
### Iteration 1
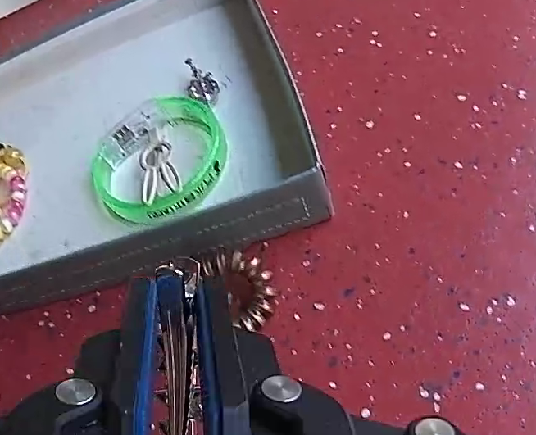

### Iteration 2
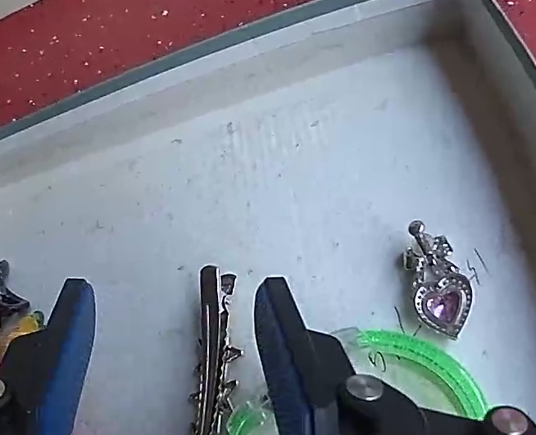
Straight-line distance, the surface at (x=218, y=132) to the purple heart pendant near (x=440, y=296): 11.2 centimeters.
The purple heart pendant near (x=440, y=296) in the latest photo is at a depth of 14.2 centimeters.
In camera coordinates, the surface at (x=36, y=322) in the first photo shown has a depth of 24.3 centimeters.
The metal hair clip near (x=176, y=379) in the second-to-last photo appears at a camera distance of 11.6 centimeters.
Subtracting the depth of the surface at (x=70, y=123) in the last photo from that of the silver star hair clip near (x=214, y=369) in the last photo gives -5.4 centimeters.
